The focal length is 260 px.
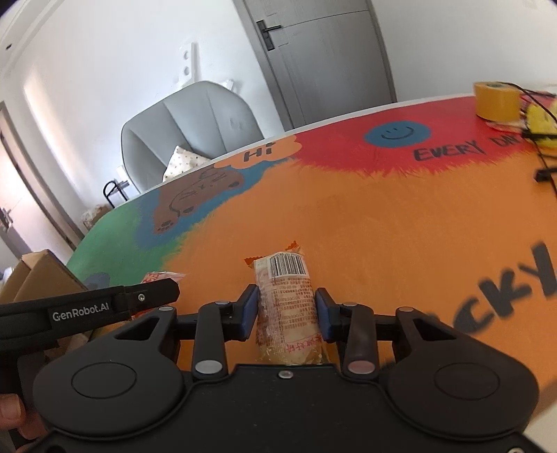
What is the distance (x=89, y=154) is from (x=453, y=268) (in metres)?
2.647

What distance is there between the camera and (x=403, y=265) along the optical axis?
6.60 inches

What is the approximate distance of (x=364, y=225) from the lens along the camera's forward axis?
8.28 inches

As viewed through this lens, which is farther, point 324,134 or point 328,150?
point 324,134

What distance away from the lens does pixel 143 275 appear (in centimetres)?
26.6

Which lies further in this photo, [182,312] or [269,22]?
[269,22]

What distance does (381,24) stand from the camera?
4.050 feet

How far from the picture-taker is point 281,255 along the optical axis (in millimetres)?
151

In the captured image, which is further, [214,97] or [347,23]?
[347,23]

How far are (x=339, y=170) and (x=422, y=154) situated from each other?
101 mm

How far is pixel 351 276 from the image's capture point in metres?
0.177

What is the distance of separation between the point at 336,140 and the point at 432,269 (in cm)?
25.0

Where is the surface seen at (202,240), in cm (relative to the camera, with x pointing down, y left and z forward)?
(1.1, 9.1, 27.6)

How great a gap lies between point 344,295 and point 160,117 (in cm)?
88.0

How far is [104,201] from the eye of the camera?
7.050ft

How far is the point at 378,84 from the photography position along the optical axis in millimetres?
1576

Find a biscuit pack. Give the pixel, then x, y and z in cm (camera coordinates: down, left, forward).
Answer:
[288, 307], at (3.8, -0.1, 12.3)

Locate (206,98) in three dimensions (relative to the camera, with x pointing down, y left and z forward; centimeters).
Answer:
(-46.0, 27.8, 79.9)
